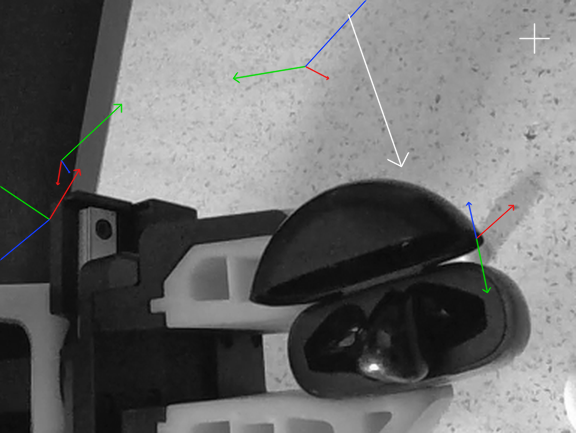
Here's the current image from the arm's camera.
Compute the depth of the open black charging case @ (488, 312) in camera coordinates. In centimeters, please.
~10.3 cm
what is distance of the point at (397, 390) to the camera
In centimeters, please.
~11.4 cm
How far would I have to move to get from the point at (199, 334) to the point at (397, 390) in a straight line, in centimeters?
~7.3 cm
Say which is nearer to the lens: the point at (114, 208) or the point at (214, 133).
the point at (114, 208)
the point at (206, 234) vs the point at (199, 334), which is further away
the point at (199, 334)
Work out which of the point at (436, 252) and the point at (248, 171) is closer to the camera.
the point at (436, 252)
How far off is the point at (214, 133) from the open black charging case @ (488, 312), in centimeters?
~42.5 cm
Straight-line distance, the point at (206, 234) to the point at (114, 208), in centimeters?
~4.5 cm
